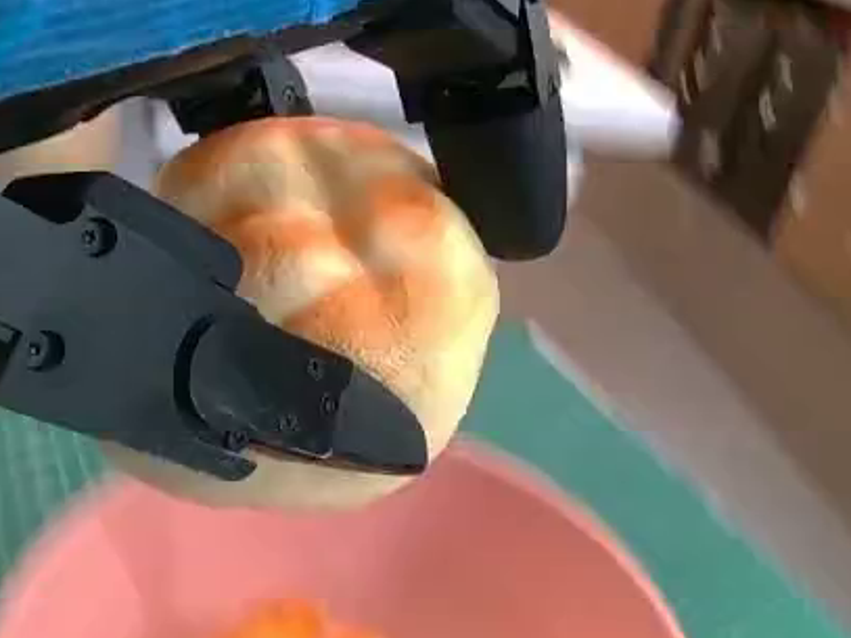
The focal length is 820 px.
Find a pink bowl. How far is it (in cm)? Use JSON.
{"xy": [565, 620], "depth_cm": 28.5}
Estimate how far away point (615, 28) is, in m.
3.414
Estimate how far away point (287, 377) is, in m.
0.113
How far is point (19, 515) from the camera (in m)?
0.357
